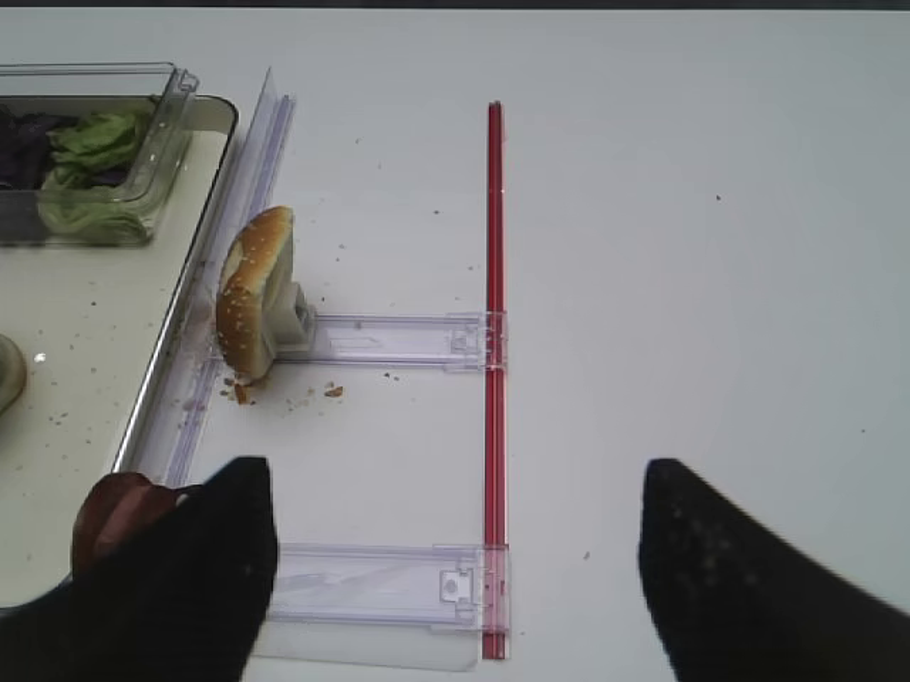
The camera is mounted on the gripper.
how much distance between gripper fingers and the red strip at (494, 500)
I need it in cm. 24.1
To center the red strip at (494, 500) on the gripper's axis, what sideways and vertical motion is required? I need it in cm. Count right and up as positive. 1.9, -14.1
